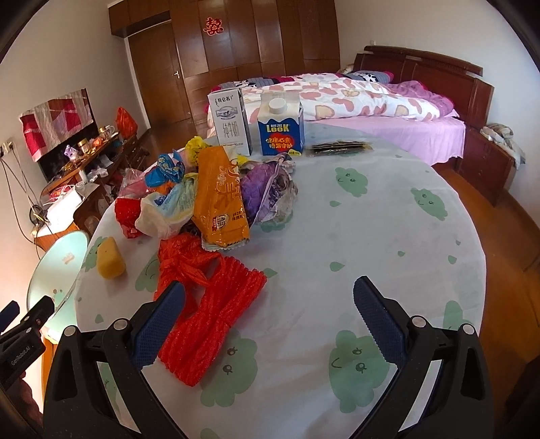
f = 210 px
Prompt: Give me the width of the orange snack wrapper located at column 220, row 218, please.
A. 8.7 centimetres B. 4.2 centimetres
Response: B. 4.2 centimetres

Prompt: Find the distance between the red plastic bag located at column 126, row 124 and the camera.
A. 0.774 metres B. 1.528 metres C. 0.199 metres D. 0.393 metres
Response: B. 1.528 metres

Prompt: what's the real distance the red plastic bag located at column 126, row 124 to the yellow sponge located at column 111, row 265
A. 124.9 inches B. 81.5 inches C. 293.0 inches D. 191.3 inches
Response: B. 81.5 inches

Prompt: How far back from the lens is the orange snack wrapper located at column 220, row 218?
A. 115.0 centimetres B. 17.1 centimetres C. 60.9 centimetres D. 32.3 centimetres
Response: B. 17.1 centimetres

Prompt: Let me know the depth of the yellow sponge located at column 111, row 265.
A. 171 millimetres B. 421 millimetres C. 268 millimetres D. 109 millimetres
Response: A. 171 millimetres

